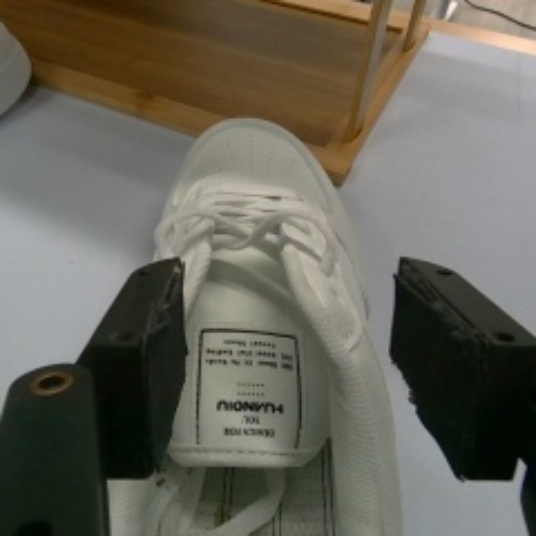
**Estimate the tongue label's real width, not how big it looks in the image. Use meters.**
About 0.034 metres, judging by the image.

